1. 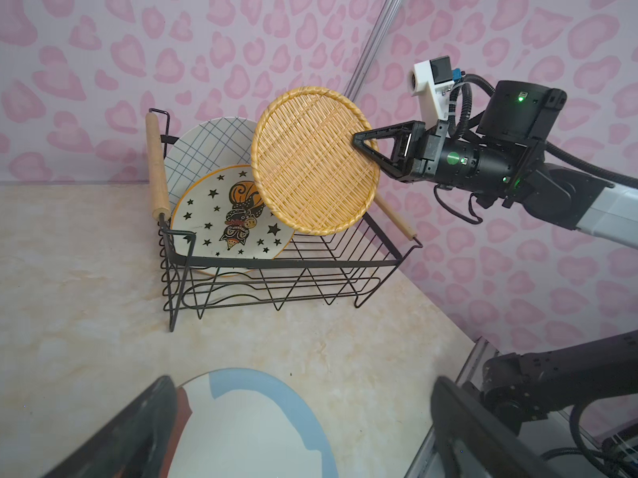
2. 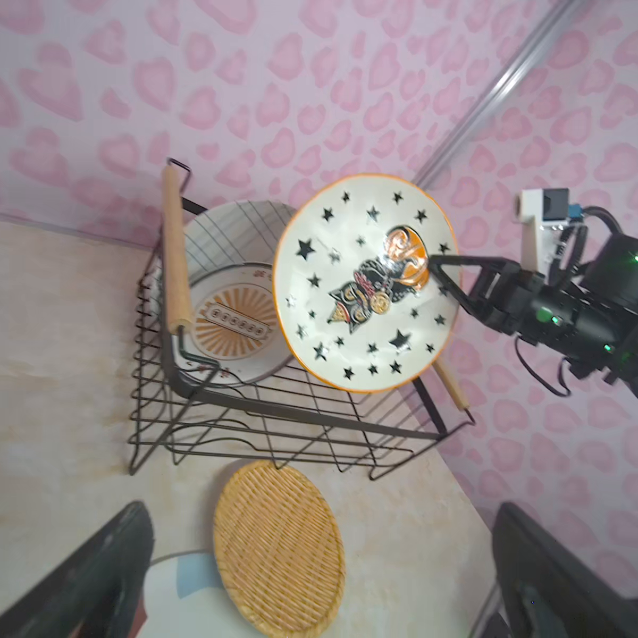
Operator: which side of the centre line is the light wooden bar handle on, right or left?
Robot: left
